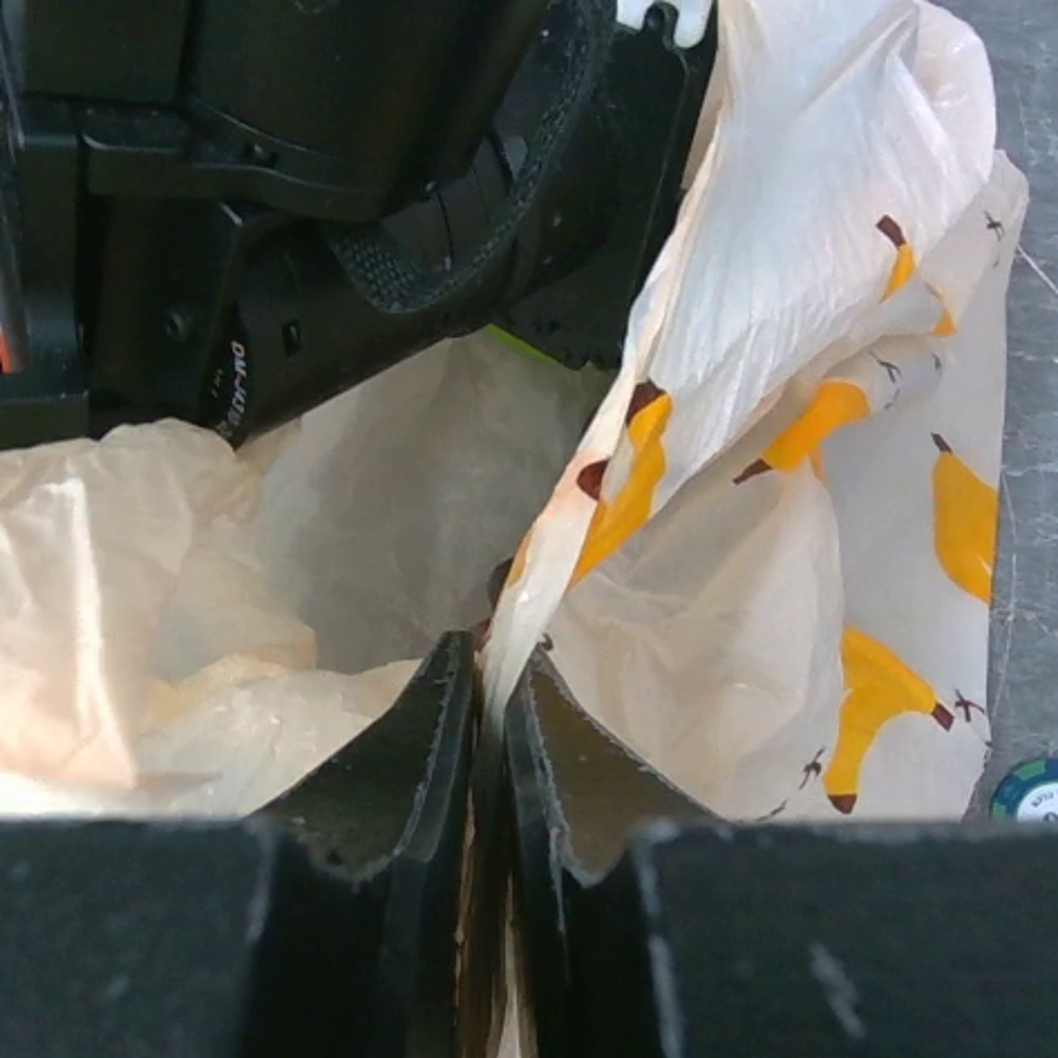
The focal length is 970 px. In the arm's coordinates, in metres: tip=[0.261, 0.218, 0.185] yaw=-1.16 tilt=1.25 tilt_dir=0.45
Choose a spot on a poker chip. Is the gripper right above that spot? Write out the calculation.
Poker chip: pixel (1050, 788)
Spot straight below the gripper: (573, 784)
Error right in the picture ≈ 0.143 m
Error up in the picture ≈ -0.005 m
Picture right, in the arm's axes = (cos(yaw), sin(yaw)) = (cos(-1.16), sin(-1.16)) = (0.399, -0.917)
Picture up, in the arm's axes = (-sin(yaw), cos(yaw)) = (0.917, 0.399)
Move = error right × picture right + error up × picture up = 0.143 × (0.399, -0.917) + (-0.005) × (0.917, 0.399) = (0.052, -0.133) m
Target = tip + move = (0.261, 0.218) + (0.052, -0.133) = (0.313, 0.085) m
Length of the move = √(0.052² + (-0.133)²) = 0.143 m
Lined up (within 0.02 m)? 0.143 ≥ 0.02, so no
